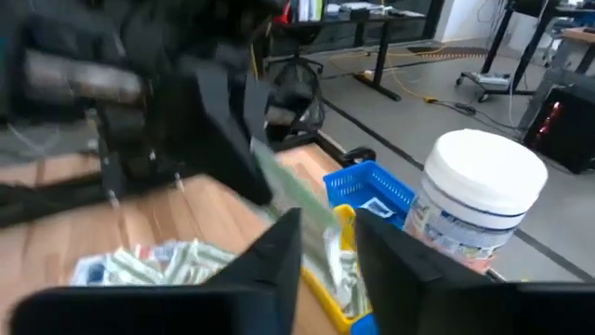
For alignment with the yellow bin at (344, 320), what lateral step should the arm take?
right by 0.033m

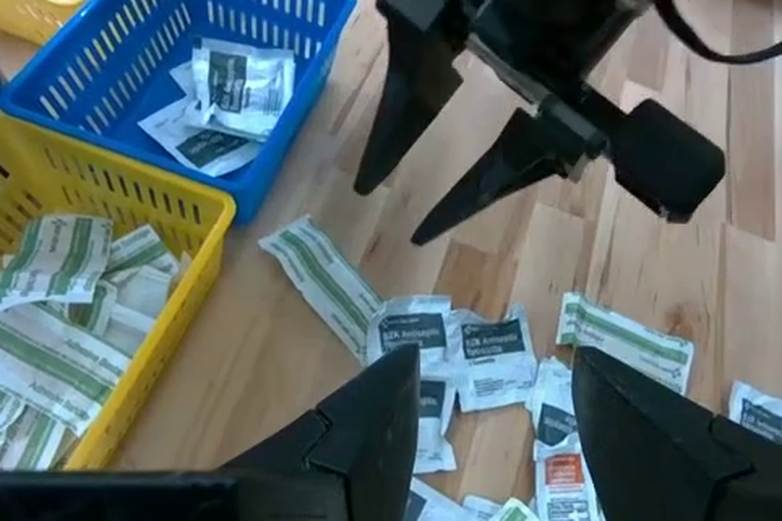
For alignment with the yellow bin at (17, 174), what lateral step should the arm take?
left by 0.213m

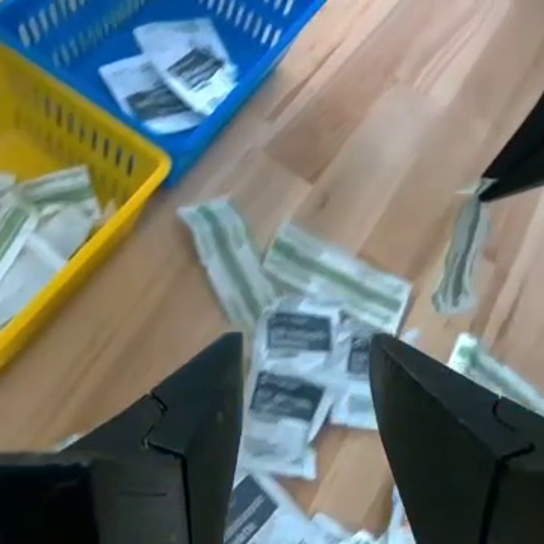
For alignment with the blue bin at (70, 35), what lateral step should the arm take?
left by 0.117m

